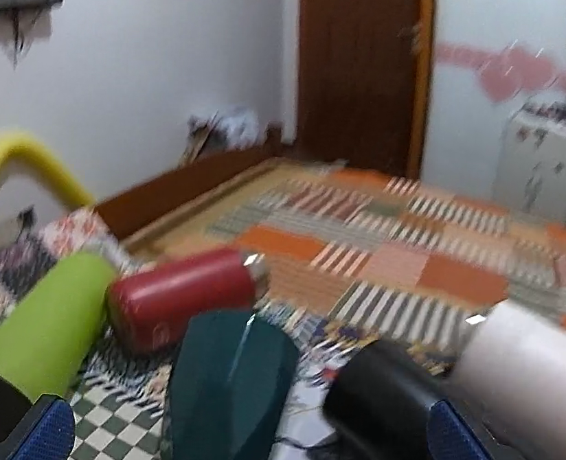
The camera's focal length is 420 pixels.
please estimate depth for the black flask at x=392, y=413
A: 110 mm
B: 187 mm
C: 38 mm
D: 65 mm
B
Estimate the distance from the camera to the dark teal cup at x=227, y=413.
A: 183 mm
B: 315 mm
A
Camera-to-white bottle at x=557, y=386 range?
A: 92 mm
B: 179 mm
B
What distance is the spot at x=267, y=100 from the camera at?
A: 540 mm
B: 2702 mm
C: 1580 mm
D: 924 mm
B
is the camera less than 600 mm away from the spot at x=229, y=208
A: No
B: Yes
A
